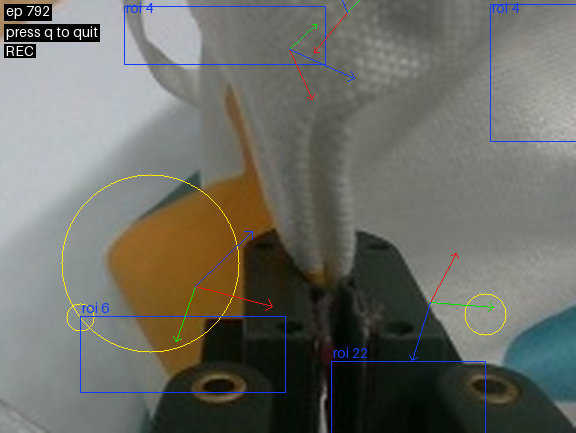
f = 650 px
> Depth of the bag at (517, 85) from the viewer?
15 cm
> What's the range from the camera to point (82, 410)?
25 cm
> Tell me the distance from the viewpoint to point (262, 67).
9 cm
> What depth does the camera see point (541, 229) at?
17 cm
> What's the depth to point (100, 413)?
25 cm
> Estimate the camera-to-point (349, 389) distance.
8 cm
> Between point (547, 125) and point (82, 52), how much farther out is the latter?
27 cm
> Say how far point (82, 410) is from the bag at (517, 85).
20 cm
